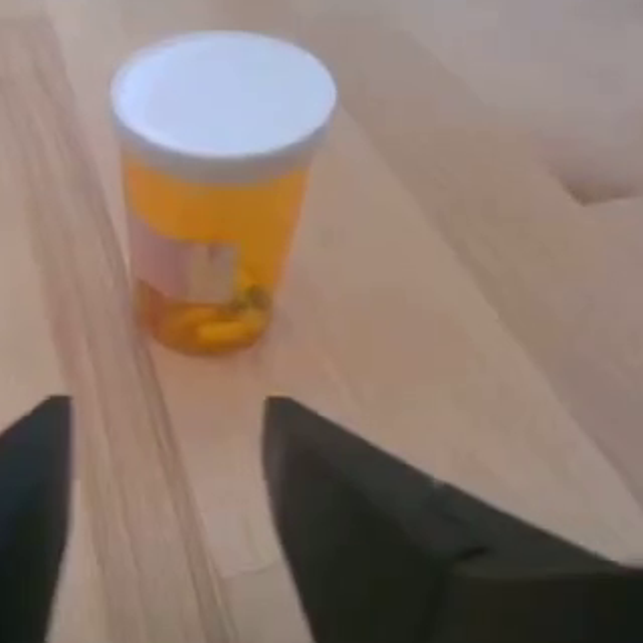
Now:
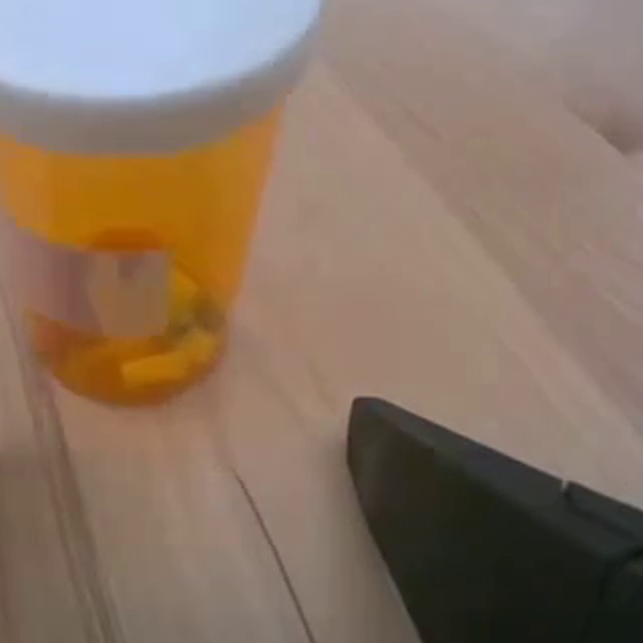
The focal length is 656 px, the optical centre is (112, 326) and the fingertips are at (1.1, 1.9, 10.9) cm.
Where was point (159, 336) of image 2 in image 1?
[225, 309]
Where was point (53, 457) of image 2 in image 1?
[150, 390]
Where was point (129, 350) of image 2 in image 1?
[205, 318]
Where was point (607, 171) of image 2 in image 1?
[567, 217]
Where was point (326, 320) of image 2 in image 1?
[344, 313]
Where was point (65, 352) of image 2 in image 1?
[159, 318]
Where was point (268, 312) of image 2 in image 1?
[301, 302]
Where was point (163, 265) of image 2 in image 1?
[234, 258]
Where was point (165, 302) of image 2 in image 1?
[232, 285]
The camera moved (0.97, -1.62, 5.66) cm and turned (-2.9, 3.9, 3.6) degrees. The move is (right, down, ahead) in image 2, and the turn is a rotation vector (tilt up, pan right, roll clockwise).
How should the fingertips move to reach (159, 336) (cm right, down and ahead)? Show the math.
In image 1: (225, 309)
Lens distortion: small
With the camera's turn undone = (225, 309) rotated by (2.9, -3.9, -3.6) degrees = (177, 270)
Disparity in y = 270 − 336 = -66 px
Pixels from centre = 270 − 326 = -56 px
Depth = (focal length × move down − pixels from centre × move ahead) ÷ disparity = (656 × (-1.62) − (-56) × 5.66) ÷ (-66) = (-1062.72 − (-316.96)) ÷ (-66) = -745.76 ÷ (-66) = 11.3 cm
Right of the camera = (x − centre x) × depth ÷ focal length = (159 − 112) × 11.3 ÷ 656 = 0.8 cm
Down from the camera = (y − centre y) × depth ÷ focal length = (336 − 326) × 11.3 ÷ 656 = 0.2 cm
From the fingertips = (right, down, depth) − fingertips = (0.8, 0.2, 11.3) − (1.1, 1.9, 10.9) = (-0.3, -1.7, 0.4) cm
If I closed now, would that point be between the fingertips? maybe
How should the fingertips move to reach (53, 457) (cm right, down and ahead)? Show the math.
In image 1: (150, 390)
Lens distortion: small
With the camera's turn undone = (150, 390) rotated by (2.9, -3.9, -3.6) degrees = (108, 355)
Disparity in y = 355 − 457 = -102 px
Pixels from centre = 355 − 326 = 29 px
Depth = (focal length × move down − pixels from centre × move ahead) ÷ disparity = (656 × (-1.62) − 29 × 5.66) ÷ (-102) = (-1062.72 − 164.14) ÷ (-102) = -1226.86 ÷ (-102) = 12.0 cm
Right of the camera = (x − centre x) × depth ÷ focal length = (53 − 112) × 12.0 ÷ 656 = -1.1 cm
Down from the camera = (y − centre y) × depth ÷ focal length = (457 − 326) × 12.0 ÷ 656 = 2.4 cm
From the fingertips = (right, down, depth) − fingertips = (-1.1, 2.4, 12.0) − (1.1, 1.9, 10.9) = (-2.2, 0.5, 1.1) cm
If I closed now, would that point be between the fingertips? maybe
